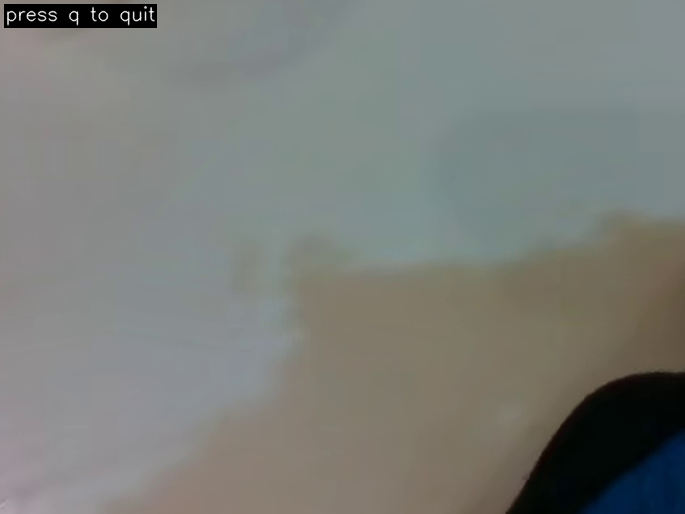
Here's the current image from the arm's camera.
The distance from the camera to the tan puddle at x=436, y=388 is 0.225 m.
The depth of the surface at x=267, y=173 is 0.270 m.
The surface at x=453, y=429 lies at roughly 0.219 m from the camera.
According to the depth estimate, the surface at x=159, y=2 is 0.313 m from the camera.
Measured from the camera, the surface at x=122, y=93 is 0.299 m away.
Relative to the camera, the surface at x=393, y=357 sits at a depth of 0.232 m.
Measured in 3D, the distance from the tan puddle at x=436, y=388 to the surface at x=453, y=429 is 0.010 m.
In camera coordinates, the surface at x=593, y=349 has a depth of 0.218 m.
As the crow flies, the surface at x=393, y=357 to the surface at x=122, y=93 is 0.121 m.
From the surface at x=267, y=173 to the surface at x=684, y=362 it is 0.116 m.
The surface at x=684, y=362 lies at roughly 0.210 m from the camera.
